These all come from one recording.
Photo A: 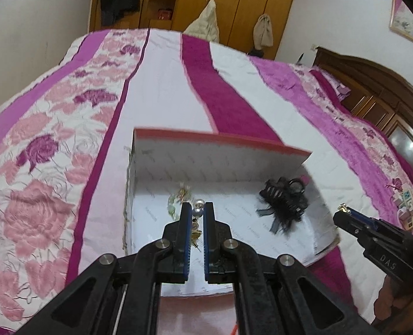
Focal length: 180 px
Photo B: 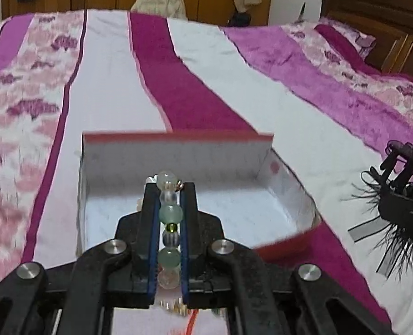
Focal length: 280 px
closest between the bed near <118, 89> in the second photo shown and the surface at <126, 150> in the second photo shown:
surface at <126, 150> in the second photo shown
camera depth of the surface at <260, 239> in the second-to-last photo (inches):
8.7
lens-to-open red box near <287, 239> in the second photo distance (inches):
11.4
